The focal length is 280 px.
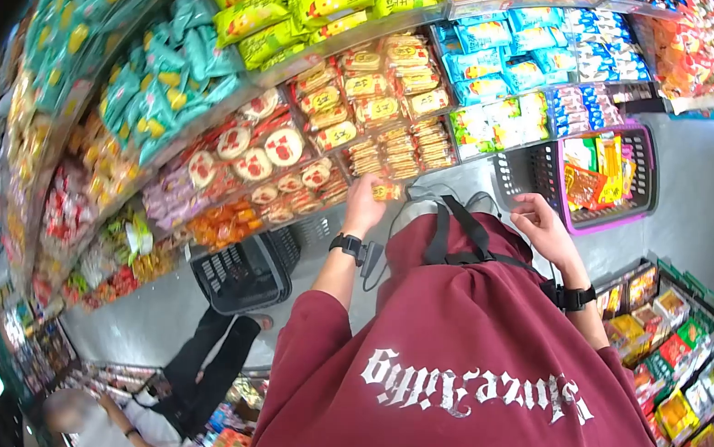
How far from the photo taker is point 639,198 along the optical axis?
2.318ft

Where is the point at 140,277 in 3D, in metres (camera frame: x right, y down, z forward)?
(-1.026, 0.228, 1.016)

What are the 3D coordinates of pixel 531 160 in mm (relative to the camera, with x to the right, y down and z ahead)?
(765, -294, 1057)

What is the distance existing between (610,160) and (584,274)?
0.818 metres

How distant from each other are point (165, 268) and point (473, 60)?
4.204ft

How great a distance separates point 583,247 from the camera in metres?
1.173

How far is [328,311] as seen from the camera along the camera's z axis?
39.1 cm

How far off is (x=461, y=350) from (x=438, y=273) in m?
0.143

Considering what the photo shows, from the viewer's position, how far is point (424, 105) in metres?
0.477

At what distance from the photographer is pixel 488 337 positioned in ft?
0.862

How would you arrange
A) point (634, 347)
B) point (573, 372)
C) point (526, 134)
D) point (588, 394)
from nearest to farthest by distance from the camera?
point (588, 394) → point (573, 372) → point (526, 134) → point (634, 347)

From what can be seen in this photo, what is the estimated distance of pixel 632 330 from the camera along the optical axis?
783 millimetres

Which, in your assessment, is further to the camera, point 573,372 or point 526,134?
point 526,134

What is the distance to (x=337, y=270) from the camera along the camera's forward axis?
1.562ft

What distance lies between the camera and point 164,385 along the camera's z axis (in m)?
0.864

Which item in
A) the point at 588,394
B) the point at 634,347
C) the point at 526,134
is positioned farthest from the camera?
the point at 634,347

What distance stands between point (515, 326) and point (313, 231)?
4.450 ft

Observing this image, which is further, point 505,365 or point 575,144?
point 575,144

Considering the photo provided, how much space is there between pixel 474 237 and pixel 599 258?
4.357ft

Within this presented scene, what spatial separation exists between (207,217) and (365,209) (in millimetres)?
575

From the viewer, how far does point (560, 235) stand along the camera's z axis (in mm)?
363

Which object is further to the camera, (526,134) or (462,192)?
(462,192)

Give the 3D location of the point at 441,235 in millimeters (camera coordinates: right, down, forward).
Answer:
(143, 20, 464)
